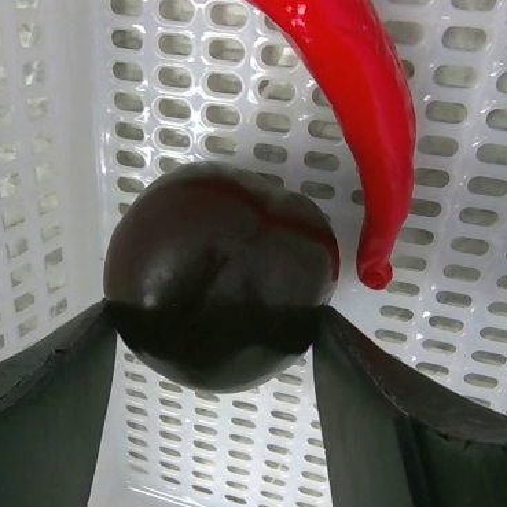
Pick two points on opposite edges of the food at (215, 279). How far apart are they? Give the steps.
Actual size ≈ 5.6 cm
Edge pixels: (173, 380), (259, 178)
Apparent size = √((259 − 173)² + (380 − 178)²) = 220 px
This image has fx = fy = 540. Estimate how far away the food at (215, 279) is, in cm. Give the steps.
Distance = focal length × actual size / apparent size = 540 × 5.6 / 220 = 13.7 cm
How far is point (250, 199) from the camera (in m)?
0.13
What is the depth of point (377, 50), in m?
0.12
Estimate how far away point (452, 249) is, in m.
0.16
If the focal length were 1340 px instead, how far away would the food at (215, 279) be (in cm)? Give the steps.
Distance = focal length × actual size / apparent size = 1340 × 5.6 / 220 = 34.1 cm
